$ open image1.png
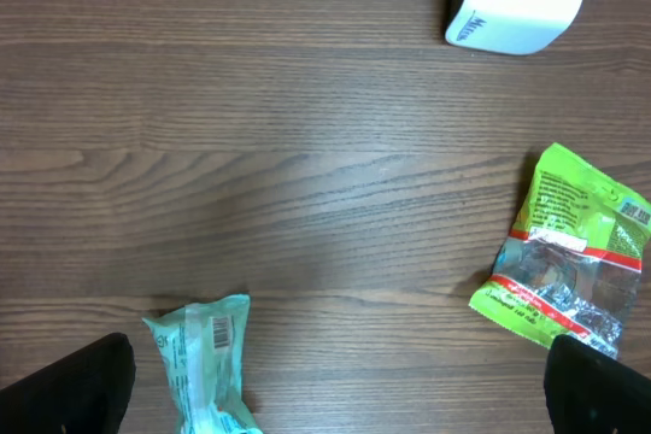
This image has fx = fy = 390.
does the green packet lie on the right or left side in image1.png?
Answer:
Right.
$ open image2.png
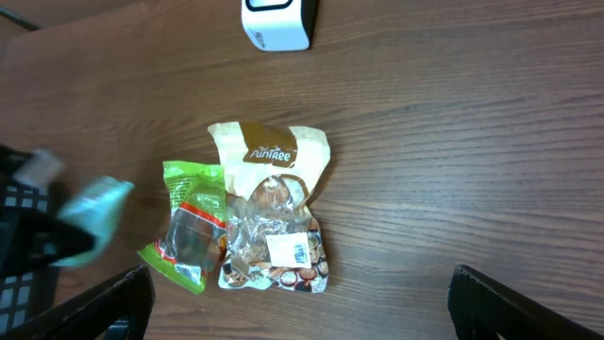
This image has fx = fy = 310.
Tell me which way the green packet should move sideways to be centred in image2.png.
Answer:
Right.
